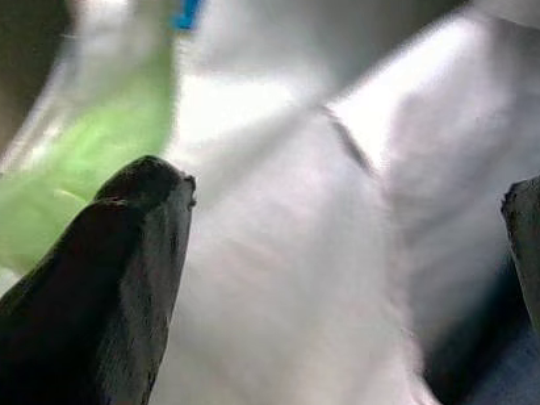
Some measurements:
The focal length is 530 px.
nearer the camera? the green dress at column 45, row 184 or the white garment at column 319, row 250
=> white garment
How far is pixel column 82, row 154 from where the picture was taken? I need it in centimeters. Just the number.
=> 24.0
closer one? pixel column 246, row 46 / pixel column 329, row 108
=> pixel column 329, row 108
